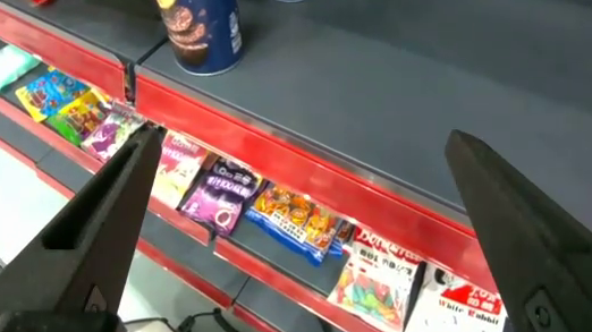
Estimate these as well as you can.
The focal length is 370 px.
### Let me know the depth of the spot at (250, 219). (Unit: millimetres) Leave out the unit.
692

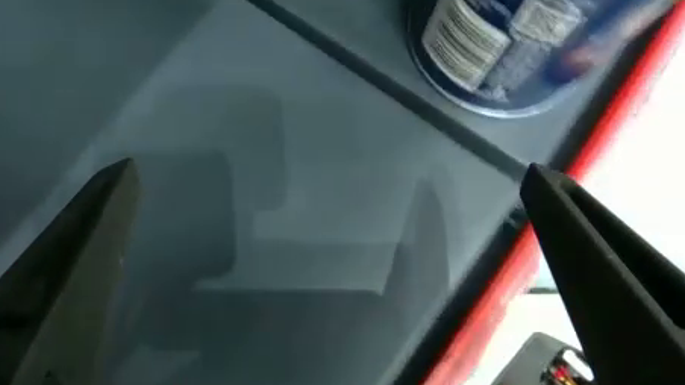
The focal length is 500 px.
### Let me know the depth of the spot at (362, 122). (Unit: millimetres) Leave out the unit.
186

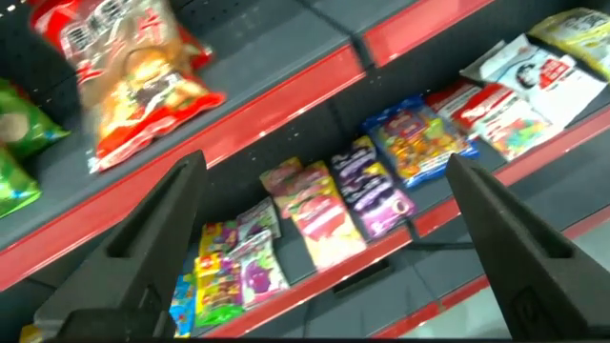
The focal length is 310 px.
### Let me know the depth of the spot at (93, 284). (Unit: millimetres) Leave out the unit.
71

